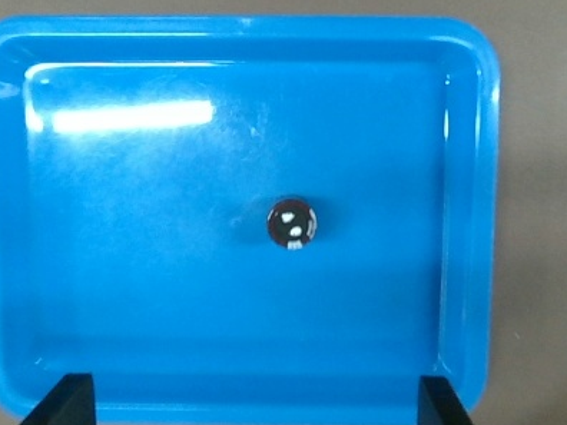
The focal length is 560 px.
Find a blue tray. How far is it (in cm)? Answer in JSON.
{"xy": [138, 142], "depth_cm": 37.7}
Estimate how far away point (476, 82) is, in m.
0.348
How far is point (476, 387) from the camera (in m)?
0.367
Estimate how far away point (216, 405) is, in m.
0.370
